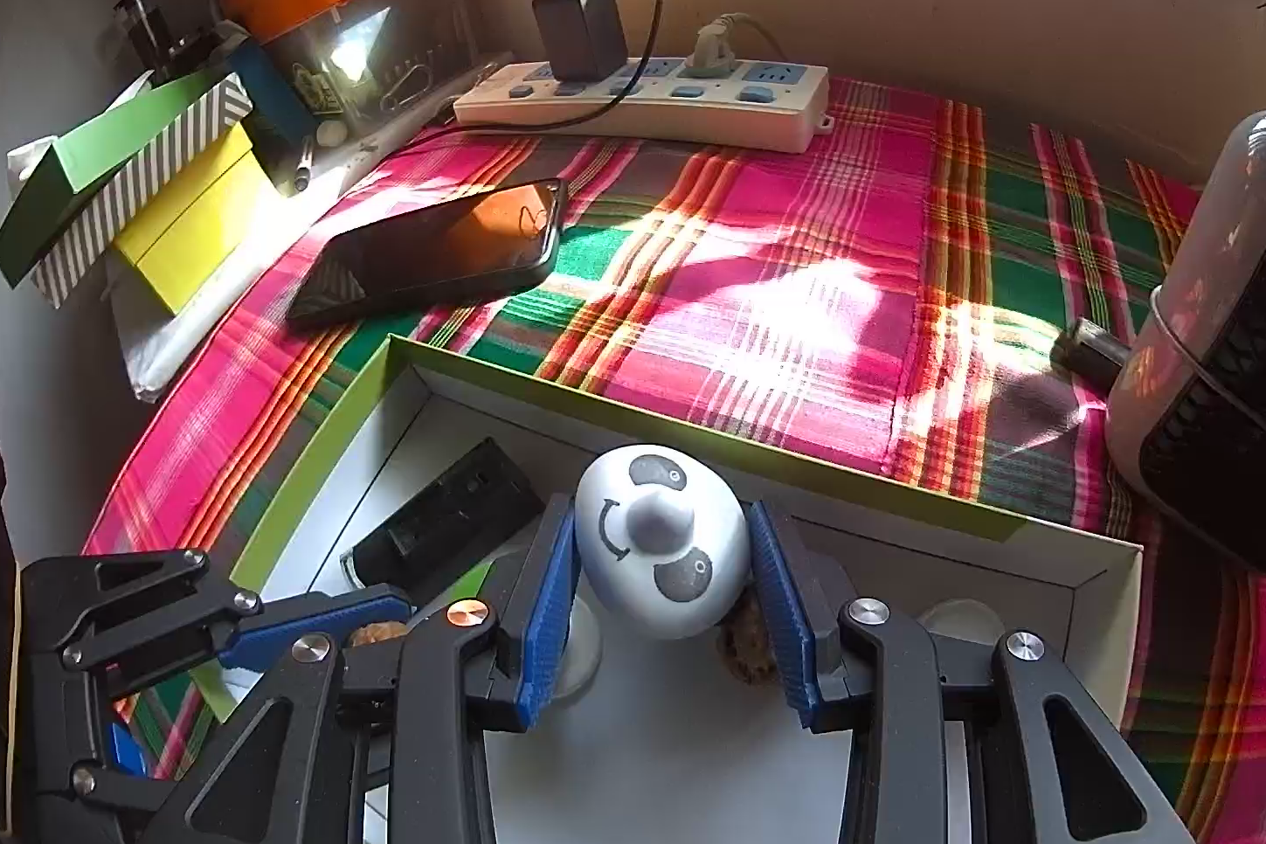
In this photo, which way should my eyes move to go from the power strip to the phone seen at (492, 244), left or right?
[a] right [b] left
[b]
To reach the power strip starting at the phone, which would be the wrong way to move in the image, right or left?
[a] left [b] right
[a]
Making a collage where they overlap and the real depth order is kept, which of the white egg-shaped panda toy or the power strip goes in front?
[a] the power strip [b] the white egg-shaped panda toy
[b]
